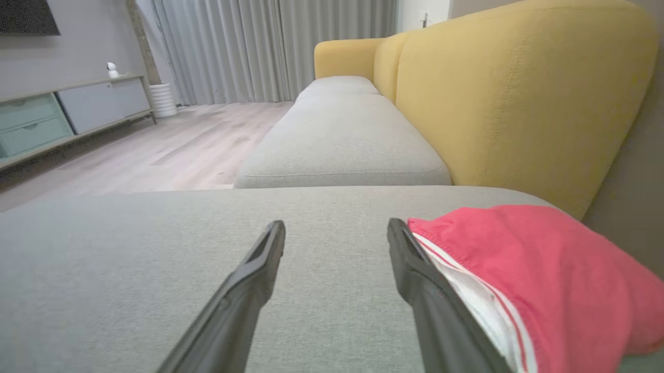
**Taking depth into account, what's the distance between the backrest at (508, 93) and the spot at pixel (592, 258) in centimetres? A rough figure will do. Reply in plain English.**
That's roughly 38 centimetres.

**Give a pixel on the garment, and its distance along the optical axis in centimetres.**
(544, 280), 21 centimetres

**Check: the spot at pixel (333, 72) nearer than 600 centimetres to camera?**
Yes.

